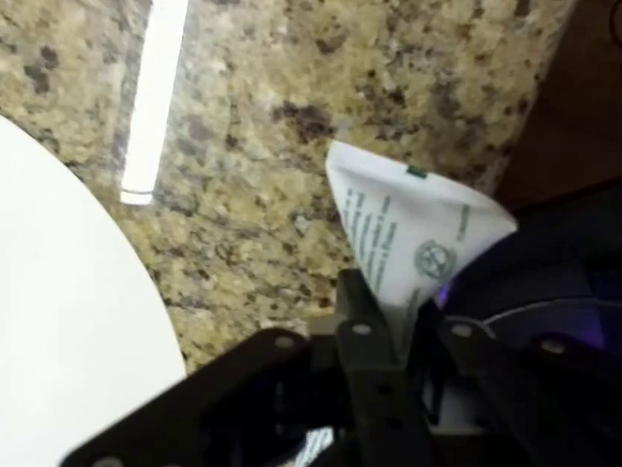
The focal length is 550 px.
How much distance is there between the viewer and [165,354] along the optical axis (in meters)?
0.286

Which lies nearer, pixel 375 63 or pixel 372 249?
pixel 372 249

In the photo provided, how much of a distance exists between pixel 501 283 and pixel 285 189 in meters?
0.205

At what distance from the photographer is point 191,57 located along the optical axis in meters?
0.233

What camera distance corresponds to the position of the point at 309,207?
251 millimetres

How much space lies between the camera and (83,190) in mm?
257

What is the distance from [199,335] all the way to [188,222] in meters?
0.062

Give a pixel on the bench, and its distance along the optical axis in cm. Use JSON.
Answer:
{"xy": [271, 84], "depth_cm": 23.4}

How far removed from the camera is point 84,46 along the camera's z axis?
23.4 cm

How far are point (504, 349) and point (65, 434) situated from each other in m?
0.279

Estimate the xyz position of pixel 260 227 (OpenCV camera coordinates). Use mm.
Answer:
(-24, -3, 257)

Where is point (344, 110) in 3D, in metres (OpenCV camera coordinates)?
(0.014, -0.052, 0.236)

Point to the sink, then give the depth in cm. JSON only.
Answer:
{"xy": [17, 331], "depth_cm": 28.8}

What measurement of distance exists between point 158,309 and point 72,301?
1.82 inches

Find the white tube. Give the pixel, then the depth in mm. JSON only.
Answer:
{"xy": [417, 230], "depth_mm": 146}

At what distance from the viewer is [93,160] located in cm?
25.2

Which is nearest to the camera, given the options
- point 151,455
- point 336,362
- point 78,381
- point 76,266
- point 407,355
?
point 151,455

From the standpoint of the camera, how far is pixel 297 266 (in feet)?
0.859

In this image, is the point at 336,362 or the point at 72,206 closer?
the point at 336,362

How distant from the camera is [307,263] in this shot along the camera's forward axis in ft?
0.857
